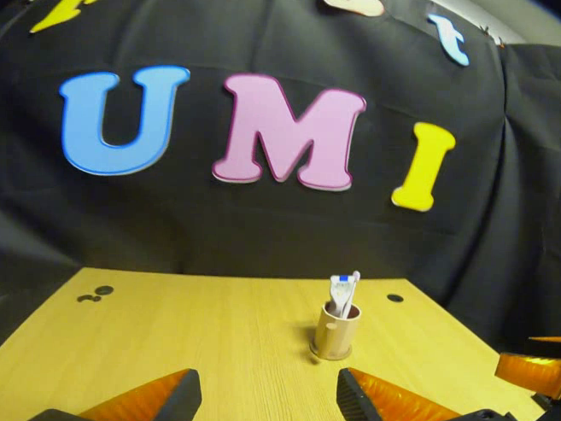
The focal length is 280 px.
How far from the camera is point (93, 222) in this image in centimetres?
61.2

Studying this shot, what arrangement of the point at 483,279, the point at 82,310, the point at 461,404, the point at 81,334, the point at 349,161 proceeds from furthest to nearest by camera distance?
the point at 483,279, the point at 349,161, the point at 82,310, the point at 81,334, the point at 461,404

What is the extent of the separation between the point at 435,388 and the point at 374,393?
0.453 m

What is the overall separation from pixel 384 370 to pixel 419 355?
0.112m

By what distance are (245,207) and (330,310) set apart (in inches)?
13.94

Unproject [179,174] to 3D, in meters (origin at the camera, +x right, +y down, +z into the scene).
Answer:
(-0.238, -0.104, 0.620)

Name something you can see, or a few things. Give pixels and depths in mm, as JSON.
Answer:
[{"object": "beige cup", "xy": [335, 336], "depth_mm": 437}, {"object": "wooden desktop", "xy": [204, 342], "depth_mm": 458}]

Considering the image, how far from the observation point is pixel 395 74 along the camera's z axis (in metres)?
0.623

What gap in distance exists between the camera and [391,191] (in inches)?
28.68

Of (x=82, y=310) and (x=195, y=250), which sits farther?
(x=195, y=250)

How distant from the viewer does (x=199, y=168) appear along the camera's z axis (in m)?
0.624

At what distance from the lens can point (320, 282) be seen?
30.79 inches

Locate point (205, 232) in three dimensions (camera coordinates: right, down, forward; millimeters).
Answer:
(-195, 62, 688)

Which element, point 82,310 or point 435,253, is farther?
point 435,253

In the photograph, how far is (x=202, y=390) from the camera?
331 millimetres

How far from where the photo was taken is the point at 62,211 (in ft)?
1.877

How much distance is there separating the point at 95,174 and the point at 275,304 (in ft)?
1.931

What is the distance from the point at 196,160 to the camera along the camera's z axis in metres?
0.615
